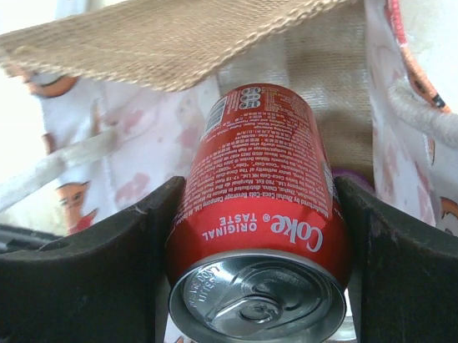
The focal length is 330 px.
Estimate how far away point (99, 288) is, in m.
0.07
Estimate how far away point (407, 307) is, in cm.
7.1
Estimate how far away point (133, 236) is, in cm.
8.5
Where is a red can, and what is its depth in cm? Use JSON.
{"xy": [259, 249], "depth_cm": 9.0}
